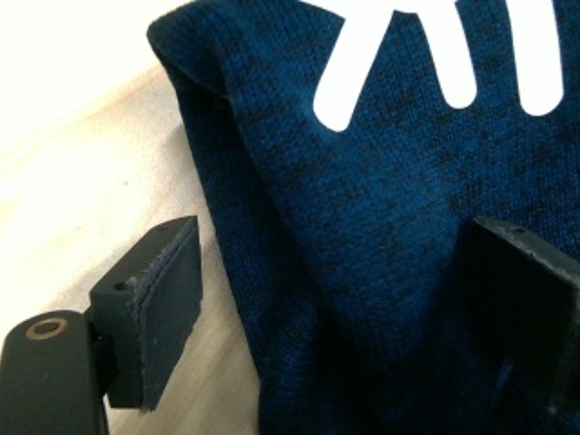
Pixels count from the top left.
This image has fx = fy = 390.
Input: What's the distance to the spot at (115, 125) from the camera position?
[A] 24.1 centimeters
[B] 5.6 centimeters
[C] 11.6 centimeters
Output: [C] 11.6 centimeters
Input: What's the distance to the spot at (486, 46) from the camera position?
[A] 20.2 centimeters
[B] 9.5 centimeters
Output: [B] 9.5 centimeters
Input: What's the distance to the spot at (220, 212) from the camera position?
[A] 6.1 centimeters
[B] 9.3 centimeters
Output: [B] 9.3 centimeters
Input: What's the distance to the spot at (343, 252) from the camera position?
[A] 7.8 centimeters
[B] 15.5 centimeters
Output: [A] 7.8 centimeters
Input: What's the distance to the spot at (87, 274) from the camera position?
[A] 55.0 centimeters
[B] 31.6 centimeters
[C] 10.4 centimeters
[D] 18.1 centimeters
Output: [C] 10.4 centimeters
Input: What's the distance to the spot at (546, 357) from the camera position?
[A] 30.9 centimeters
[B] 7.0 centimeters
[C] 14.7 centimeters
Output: [B] 7.0 centimeters
